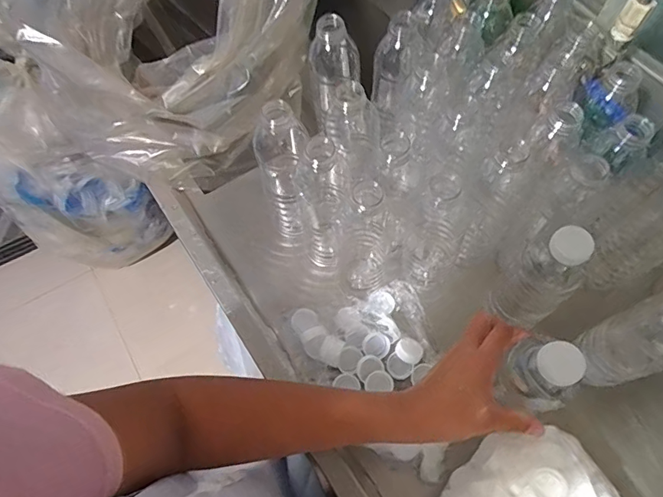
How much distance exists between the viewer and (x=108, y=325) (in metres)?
1.749

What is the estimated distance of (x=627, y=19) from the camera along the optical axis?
0.482 metres

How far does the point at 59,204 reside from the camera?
1155mm

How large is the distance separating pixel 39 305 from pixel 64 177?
750 mm

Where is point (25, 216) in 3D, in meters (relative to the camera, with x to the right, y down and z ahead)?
(-0.815, -0.085, 1.230)

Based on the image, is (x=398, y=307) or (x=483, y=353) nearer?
(x=483, y=353)

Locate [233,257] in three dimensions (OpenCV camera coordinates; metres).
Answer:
(-0.130, 0.013, 0.606)

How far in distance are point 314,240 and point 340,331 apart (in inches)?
5.27

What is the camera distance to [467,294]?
0.549 metres

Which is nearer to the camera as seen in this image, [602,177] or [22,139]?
[602,177]

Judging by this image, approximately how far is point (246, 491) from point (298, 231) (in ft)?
1.052

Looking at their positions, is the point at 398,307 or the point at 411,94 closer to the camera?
the point at 411,94

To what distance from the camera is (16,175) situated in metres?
1.107

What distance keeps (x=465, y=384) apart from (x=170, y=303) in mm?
1556

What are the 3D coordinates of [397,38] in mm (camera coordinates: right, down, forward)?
(72, -227, 490)

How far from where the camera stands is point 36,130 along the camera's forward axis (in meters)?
1.058

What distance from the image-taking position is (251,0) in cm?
56.7

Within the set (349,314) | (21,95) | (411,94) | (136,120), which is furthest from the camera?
(21,95)

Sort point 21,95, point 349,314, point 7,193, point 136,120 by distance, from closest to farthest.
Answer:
1. point 349,314
2. point 136,120
3. point 21,95
4. point 7,193

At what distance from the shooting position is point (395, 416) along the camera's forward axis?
0.395m

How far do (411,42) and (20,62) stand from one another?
3.075 feet

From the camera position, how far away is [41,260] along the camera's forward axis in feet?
5.232

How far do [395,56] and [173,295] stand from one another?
1.452m
